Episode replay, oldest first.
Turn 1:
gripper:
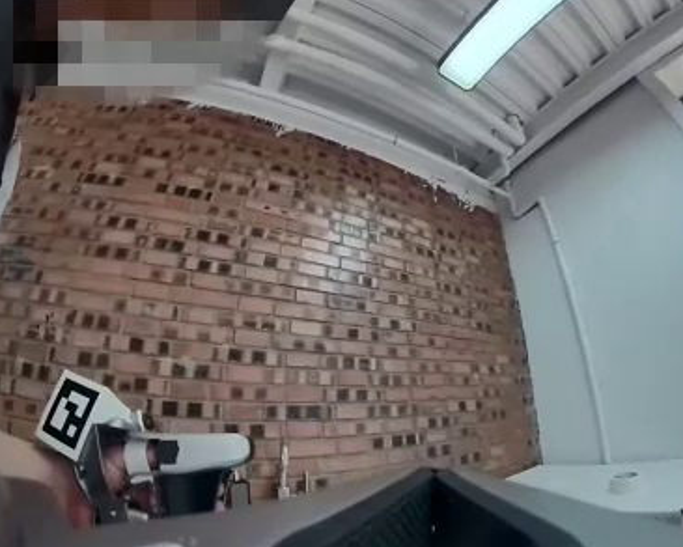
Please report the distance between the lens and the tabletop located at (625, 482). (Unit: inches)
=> Around 15.8 in
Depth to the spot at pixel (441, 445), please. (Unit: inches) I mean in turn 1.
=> Around 38.1 in
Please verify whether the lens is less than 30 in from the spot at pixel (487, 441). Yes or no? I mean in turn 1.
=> No
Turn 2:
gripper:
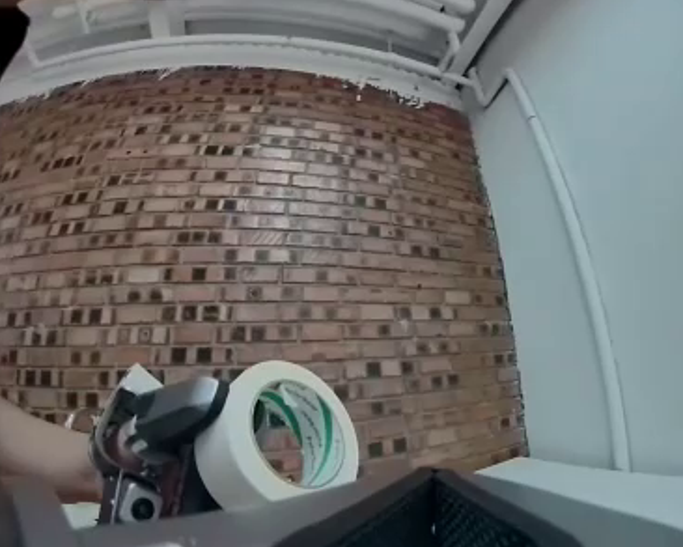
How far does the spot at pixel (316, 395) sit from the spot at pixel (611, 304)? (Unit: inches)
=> Around 31.5 in
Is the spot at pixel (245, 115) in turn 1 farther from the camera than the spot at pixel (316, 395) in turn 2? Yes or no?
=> Yes
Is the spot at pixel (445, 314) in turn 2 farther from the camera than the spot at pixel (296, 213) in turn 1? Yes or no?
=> No
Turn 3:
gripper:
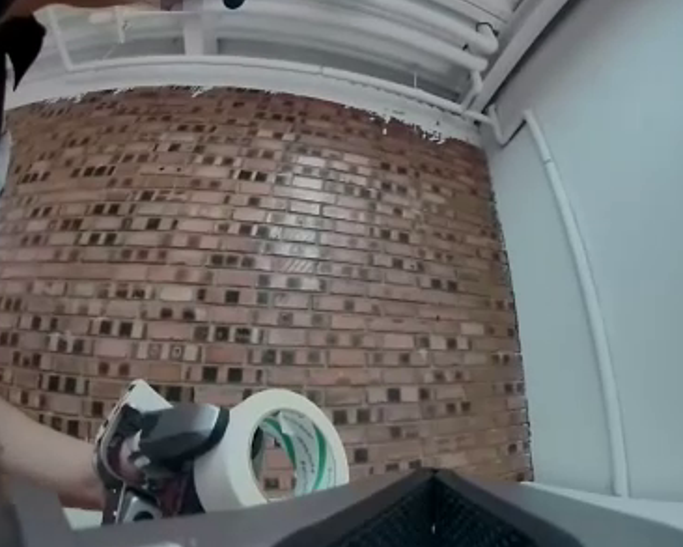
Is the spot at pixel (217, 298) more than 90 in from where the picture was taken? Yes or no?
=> No
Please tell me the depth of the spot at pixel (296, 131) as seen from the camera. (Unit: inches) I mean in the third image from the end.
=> Around 59.6 in
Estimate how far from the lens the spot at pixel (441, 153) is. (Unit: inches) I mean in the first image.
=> Around 76.8 in
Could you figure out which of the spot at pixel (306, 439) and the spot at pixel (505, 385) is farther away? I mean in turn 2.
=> The spot at pixel (505, 385)
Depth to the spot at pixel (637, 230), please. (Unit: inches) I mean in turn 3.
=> Around 21.1 in
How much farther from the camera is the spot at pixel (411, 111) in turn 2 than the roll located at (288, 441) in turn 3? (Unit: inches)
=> 43.9 in
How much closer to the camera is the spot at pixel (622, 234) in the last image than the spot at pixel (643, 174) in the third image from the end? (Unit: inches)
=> 12.0 in
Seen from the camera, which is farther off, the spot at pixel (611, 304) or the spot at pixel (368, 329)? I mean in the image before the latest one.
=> The spot at pixel (368, 329)
